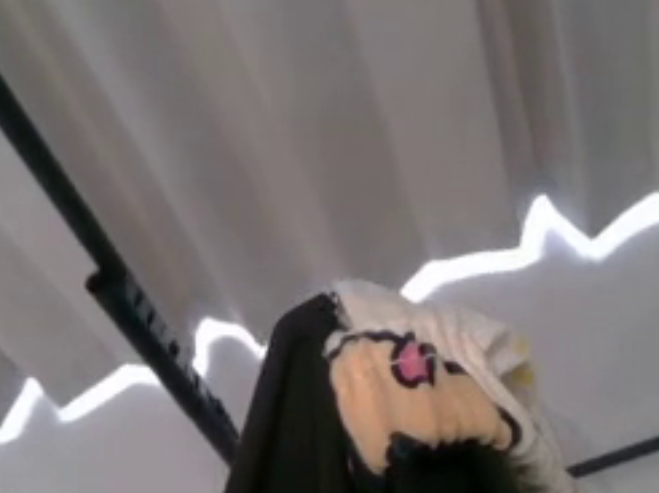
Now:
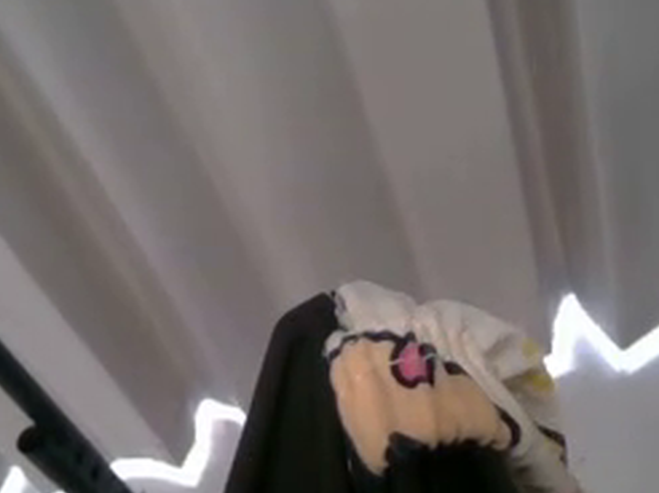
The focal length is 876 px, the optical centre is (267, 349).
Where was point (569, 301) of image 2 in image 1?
[539, 198]
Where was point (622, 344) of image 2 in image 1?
[590, 234]
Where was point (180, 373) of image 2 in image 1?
[181, 292]
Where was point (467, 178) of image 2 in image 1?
[446, 80]
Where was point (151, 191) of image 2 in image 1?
[153, 106]
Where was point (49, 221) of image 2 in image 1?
[56, 141]
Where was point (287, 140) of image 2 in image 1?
[281, 49]
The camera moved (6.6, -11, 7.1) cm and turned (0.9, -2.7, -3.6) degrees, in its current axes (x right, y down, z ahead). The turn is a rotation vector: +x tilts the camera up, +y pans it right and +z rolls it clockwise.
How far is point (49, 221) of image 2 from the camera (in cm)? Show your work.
Same point in image 1: (56, 141)
Lens distortion: small
Without the rotation = (56, 141) rotated by (-0.9, 2.7, 3.6) degrees = (113, 146)
Disparity in y = 146 - 221 = -75 px
Pixels from centre = 146 - 349 = -203 px
Depth = (focal length * move down - pixels from centre * move ahead) / disparity = (876 * (-11) - (-203) * 7.1) / (-75) = (-9636 - (-1441.3)) / (-75) = -8194.7 / (-75) = 109.3 cm
